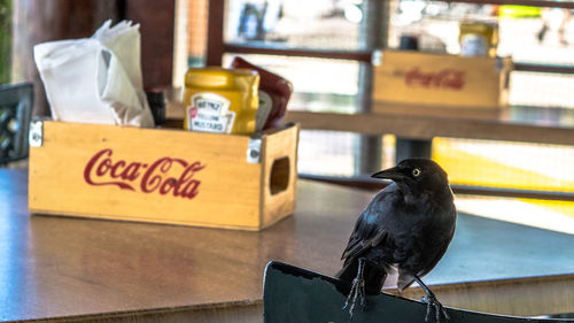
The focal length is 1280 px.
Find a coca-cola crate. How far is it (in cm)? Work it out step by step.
Pixel: (162, 174)
Endpoints: (31, 167), (295, 181)
Span in pixels = sqrt((295 - 31)^2 + (181 - 167)^2) = 264 px
Real span ≈ 31.8 cm
Depth = focal length * real span / span in pixels = 1280 * 31.8 / 264 = 154.2 cm
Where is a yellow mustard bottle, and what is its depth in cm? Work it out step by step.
Pixel: (220, 100)
Endpoints: (183, 99), (258, 101)
Span in pixels = sqrt((258 - 183)^2 + (101 - 99)^2) = 75 px
Real span ≈ 8.9 cm
Depth = focal length * real span / span in pixels = 1280 * 8.9 / 75 = 151.9 cm
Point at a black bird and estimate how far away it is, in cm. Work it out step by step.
Pixel: (401, 232)
Endpoints: (351, 316), (435, 162)
Span in pixels = sqrt((435 - 351)^2 + (316 - 162)^2) = 175 px
Real span ≈ 15.5 cm
Depth = focal length * real span / span in pixels = 1280 * 15.5 / 175 = 113.4 cm
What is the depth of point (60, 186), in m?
1.548
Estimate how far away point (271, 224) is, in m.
1.556
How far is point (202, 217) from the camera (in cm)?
152.9
